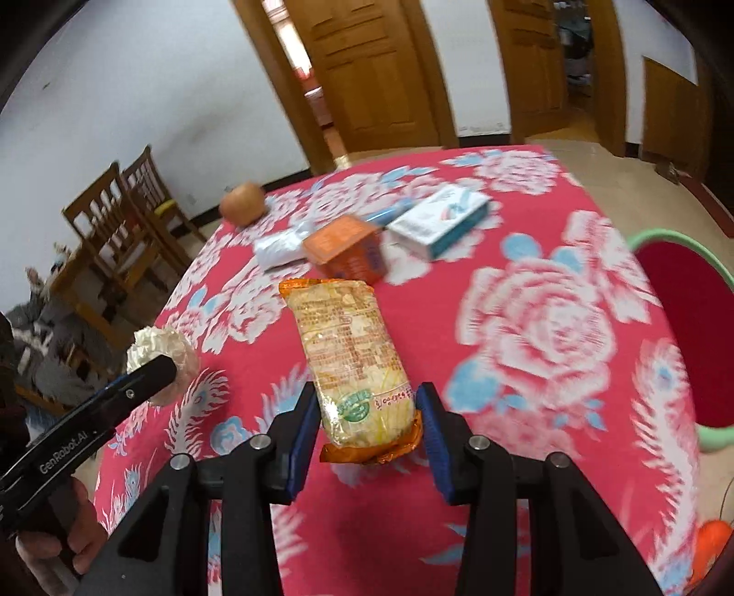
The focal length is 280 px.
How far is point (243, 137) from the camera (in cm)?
147.0
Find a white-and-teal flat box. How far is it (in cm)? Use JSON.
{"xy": [441, 220], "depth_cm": 21.8}
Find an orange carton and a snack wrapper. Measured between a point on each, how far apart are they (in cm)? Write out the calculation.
Orange carton: at (349, 252), depth ≈ 19.2 cm
Snack wrapper: at (353, 358), depth ≈ 11.8 cm
Offset across the image ≈ 6.3 cm
Depth offset = 19.2 − 11.8 = 7.4 cm
Total distance = √(offset across the image² + depth offset²) = √(6.3² + 7.4²) = 9.7 cm
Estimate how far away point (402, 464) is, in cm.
13.6
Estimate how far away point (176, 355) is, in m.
0.149
